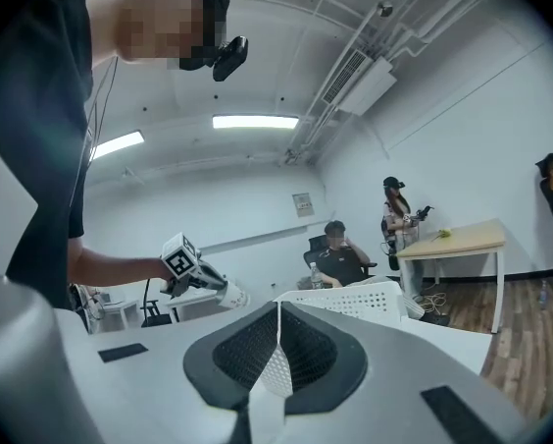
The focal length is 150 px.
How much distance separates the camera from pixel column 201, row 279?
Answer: Pixel column 201, row 279 lies at roughly 35.3 cm from the camera.
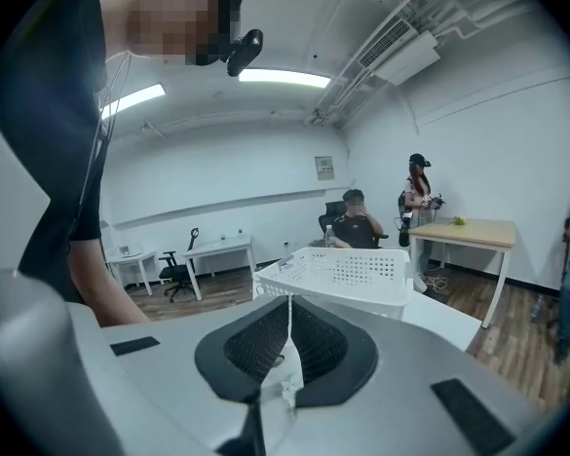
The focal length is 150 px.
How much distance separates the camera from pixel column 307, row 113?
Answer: Pixel column 307, row 113 lies at roughly 249.8 cm from the camera.
